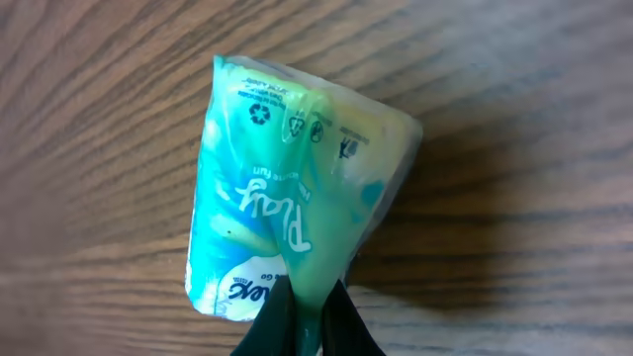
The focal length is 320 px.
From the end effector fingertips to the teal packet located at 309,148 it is 48 millimeters.
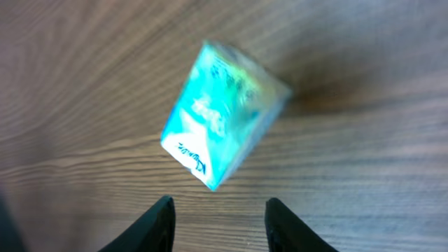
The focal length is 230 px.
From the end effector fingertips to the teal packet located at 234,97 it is 53 millimeters.
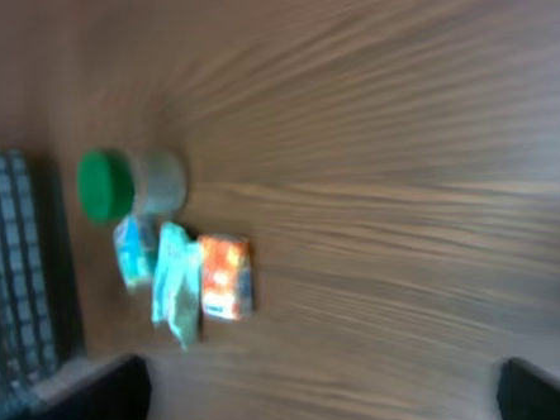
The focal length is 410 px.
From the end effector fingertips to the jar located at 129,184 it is 338 millimeters.
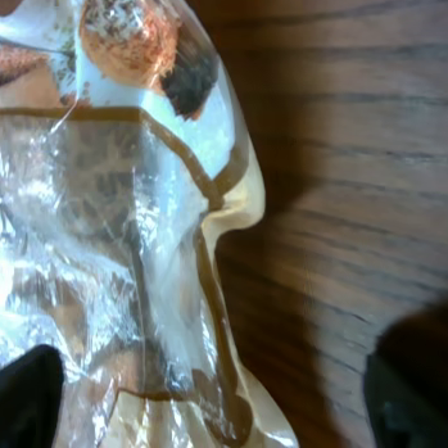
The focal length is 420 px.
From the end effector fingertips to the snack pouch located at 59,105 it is 70 millimeters.
